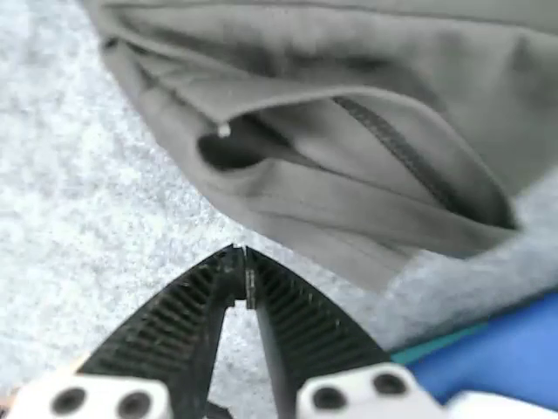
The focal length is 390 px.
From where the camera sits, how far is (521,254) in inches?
5.82

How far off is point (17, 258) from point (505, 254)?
19.0 cm

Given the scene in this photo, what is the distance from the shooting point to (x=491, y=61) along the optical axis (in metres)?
0.114

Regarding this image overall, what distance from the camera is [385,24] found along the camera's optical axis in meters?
0.112

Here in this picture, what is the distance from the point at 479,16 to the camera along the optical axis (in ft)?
0.358

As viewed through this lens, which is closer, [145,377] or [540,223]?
[145,377]

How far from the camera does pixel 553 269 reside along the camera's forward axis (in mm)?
149

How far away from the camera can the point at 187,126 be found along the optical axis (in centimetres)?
12.2

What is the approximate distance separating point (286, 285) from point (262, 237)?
0.038 metres

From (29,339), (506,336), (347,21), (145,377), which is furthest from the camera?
(29,339)

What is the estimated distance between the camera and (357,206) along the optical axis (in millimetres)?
129

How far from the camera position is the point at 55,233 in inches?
6.05

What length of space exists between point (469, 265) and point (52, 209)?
15.7cm

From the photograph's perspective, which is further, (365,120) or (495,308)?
(495,308)

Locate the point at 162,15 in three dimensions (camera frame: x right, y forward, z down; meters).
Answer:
(-0.032, 0.115, -0.055)

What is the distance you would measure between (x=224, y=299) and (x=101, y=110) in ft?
0.242

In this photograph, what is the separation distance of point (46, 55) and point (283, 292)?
10.2 centimetres

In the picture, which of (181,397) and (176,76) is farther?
(176,76)

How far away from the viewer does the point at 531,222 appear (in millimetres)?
142

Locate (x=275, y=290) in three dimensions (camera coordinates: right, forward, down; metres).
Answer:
(0.000, 0.112, 0.024)

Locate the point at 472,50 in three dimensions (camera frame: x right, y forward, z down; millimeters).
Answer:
(57, 113, -44)

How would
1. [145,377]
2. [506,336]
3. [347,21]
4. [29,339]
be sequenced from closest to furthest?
[145,377] → [347,21] → [506,336] → [29,339]

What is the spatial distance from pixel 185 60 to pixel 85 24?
3.1cm
